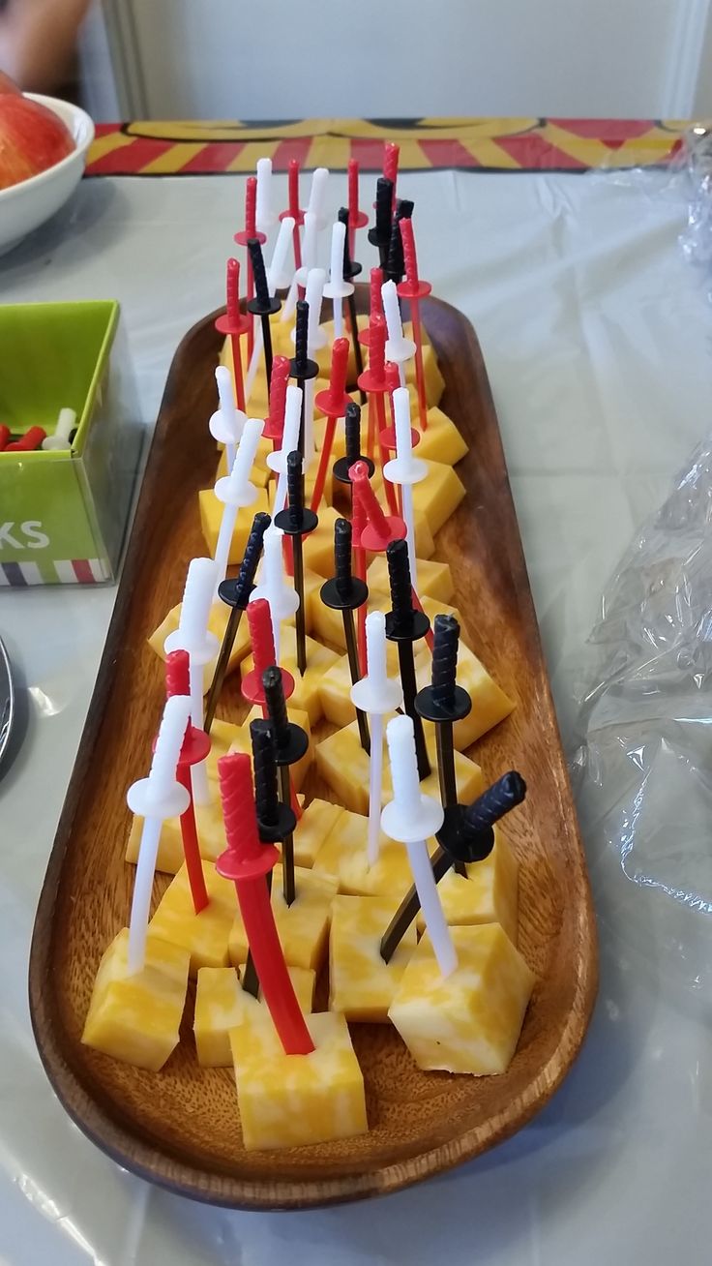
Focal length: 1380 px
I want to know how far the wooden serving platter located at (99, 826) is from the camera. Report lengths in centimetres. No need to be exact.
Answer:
48 centimetres.
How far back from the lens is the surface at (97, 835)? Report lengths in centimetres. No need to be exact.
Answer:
47 centimetres.
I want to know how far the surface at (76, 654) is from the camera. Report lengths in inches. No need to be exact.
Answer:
22 inches.
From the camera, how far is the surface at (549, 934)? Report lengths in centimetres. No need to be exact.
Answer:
44 centimetres.
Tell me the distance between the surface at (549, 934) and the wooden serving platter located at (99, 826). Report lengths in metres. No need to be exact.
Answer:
0.16 metres.
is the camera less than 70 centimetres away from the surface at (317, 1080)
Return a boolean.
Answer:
True
